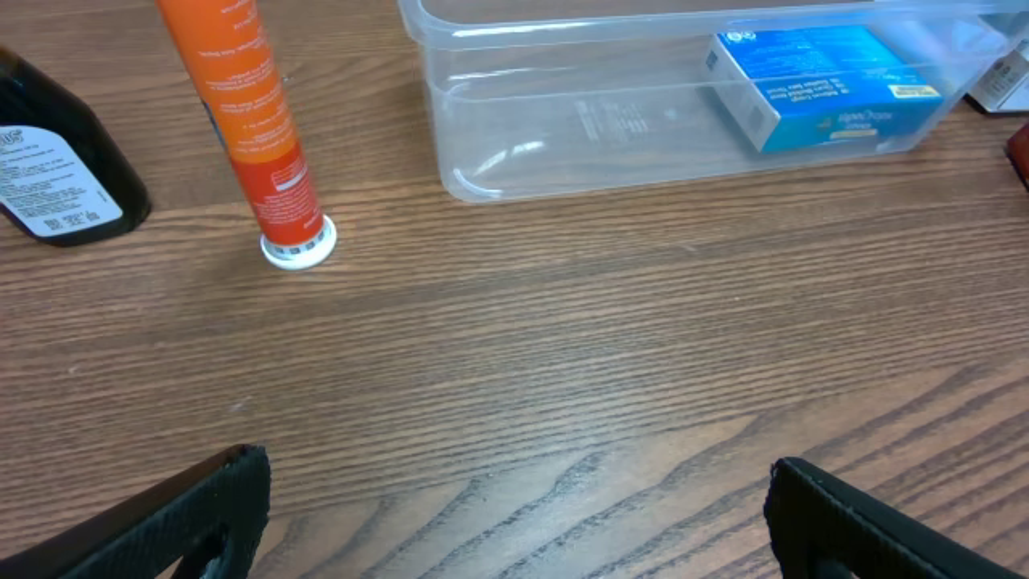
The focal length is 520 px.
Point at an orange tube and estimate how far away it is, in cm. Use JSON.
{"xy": [216, 26], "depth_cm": 15.5}
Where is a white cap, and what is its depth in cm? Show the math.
Position in the image: (301, 256)
Opposite edges: (266, 257), (336, 235)
Size in pixels = sqrt((336 - 266)**2 + (257 - 235)**2) = 73 px
Actual size ~ 3.3 cm
Distance = focal length * actual size / size in pixels = 520 * 3.3 / 73 = 23.5 cm
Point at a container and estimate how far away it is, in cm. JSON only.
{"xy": [576, 106], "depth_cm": 22.8}
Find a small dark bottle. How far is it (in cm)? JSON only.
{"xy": [73, 192], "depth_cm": 22.3}
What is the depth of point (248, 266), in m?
0.24
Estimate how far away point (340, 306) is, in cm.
23.2
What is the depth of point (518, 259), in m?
0.25
